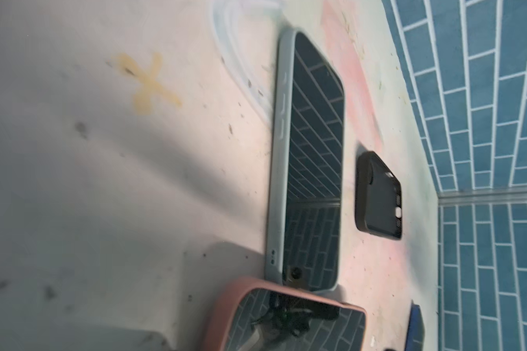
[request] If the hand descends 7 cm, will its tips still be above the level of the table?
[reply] nope
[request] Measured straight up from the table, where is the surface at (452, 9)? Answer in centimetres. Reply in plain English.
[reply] The surface at (452, 9) is 7.5 cm above the table.
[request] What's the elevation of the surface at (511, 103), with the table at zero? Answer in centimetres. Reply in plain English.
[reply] Relative to the table, the height of the surface at (511, 103) is 15.2 cm.
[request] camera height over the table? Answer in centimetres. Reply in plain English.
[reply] The camera is 9.1 cm above the table.
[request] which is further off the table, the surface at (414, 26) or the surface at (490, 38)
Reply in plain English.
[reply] The one that's higher is the surface at (490, 38).
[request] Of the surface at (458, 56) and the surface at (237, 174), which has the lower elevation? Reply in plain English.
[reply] The one that's lower is the surface at (237, 174).
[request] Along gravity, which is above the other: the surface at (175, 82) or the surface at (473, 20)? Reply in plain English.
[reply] The one that's higher is the surface at (473, 20).
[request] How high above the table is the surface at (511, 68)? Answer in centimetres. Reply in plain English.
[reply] Measured up from the table, the surface at (511, 68) is at 14.7 cm.
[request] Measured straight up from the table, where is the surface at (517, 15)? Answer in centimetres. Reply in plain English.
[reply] Measured up from the table, the surface at (517, 15) is at 14.7 cm.
